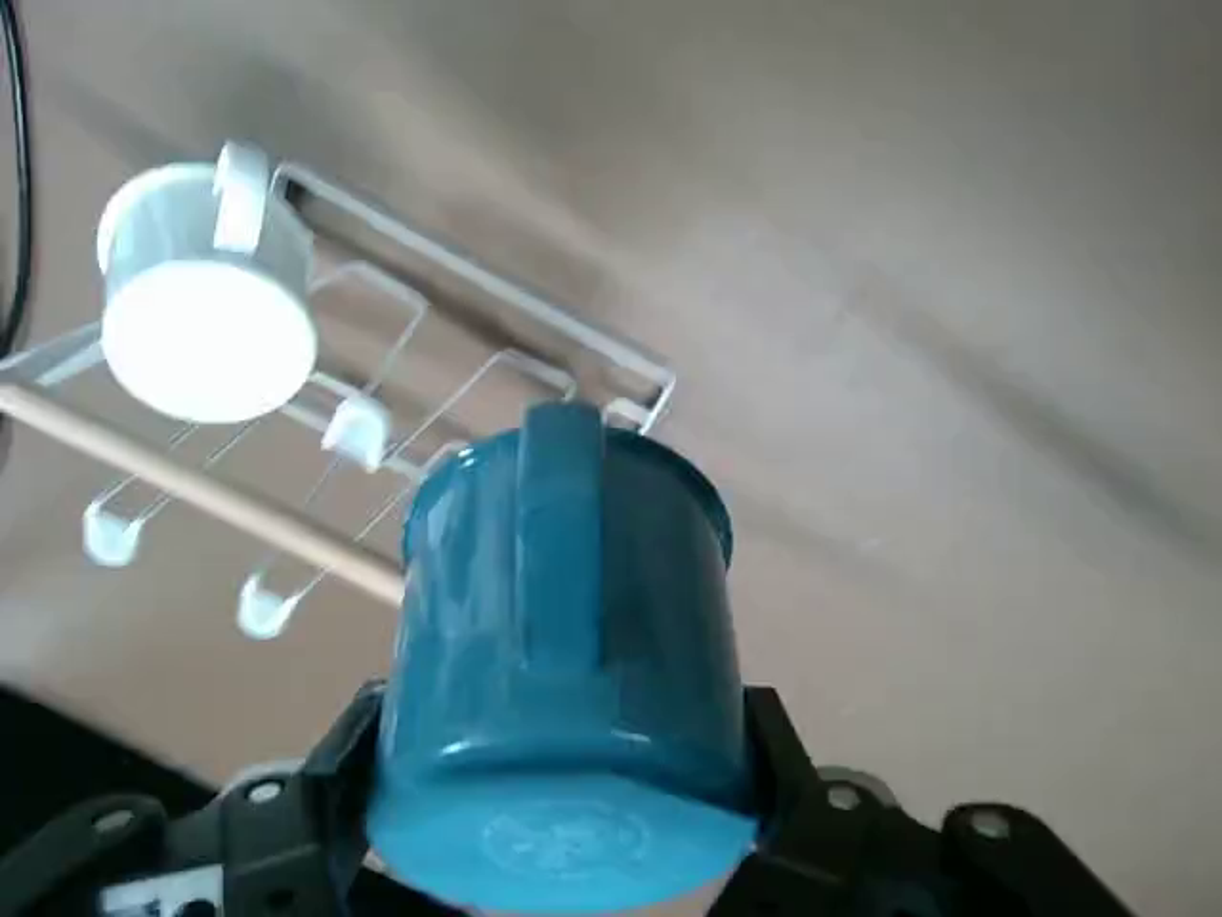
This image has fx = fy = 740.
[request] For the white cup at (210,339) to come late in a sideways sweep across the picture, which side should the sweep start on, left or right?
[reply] right
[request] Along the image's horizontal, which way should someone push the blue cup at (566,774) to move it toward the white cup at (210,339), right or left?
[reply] left
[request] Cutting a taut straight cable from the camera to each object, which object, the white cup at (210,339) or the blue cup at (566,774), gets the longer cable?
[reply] the white cup
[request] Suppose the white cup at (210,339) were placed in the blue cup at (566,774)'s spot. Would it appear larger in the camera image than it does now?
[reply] yes
